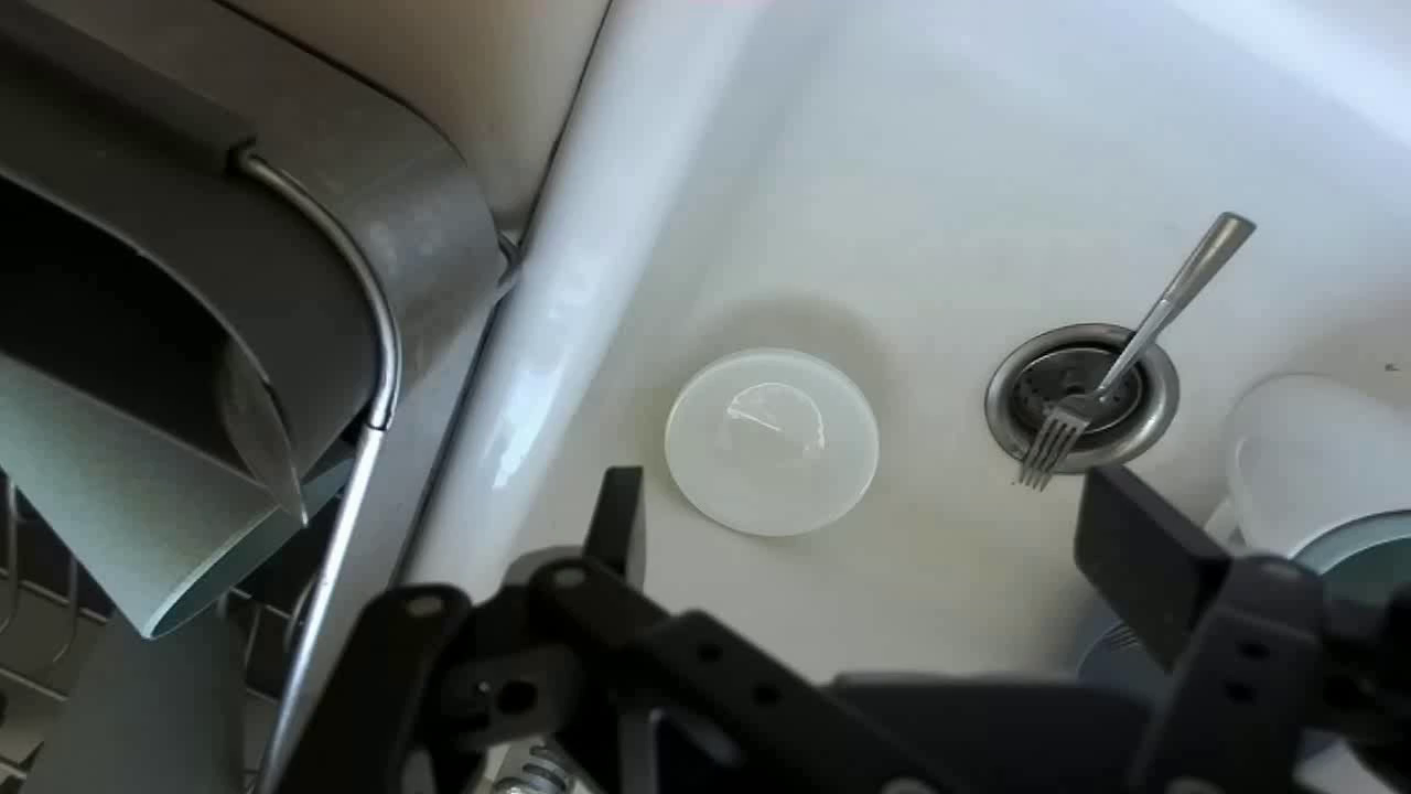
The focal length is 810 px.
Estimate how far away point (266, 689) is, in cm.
39.8
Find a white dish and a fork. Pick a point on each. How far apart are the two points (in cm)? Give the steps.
White dish: at (772, 441), depth ≈ 53.6 cm
Fork: at (1146, 332), depth ≈ 47.9 cm
Difference in the image plane ≈ 22.8 cm
Depth difference = 53.6 − 47.9 = 5.7 cm
Straight-line distance = √(difference in the image plane² + depth difference²) = √(22.8² + 5.7²) = 23.5 cm
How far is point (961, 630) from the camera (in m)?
0.623
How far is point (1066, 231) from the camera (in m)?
0.455
